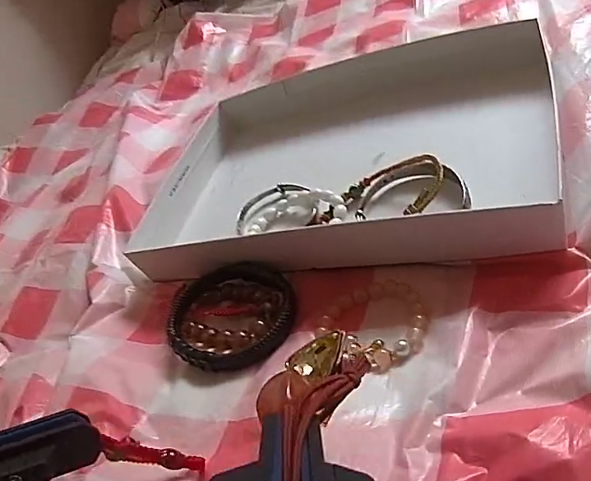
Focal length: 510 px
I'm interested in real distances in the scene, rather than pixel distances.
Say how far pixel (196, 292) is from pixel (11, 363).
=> 21.6 cm.
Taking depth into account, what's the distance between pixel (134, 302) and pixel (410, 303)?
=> 21.6 cm.
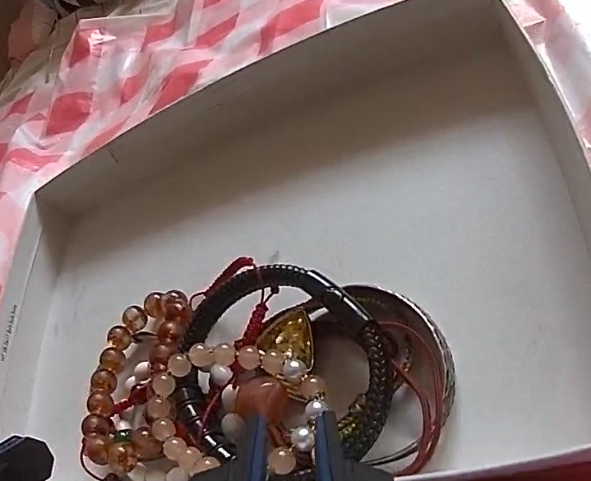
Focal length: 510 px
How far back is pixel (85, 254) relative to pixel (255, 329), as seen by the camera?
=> 11.7 cm.
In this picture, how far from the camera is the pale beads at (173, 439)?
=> 15.7 cm.
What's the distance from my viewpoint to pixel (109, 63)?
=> 59.2 cm.
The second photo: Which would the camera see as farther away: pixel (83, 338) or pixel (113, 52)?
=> Pixel (113, 52).
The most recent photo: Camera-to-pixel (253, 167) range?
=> 25.2 cm.
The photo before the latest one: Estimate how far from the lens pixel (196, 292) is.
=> 31.6 cm.
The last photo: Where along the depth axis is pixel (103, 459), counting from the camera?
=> 17.3 cm.
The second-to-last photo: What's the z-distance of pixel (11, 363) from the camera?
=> 38.9 cm.
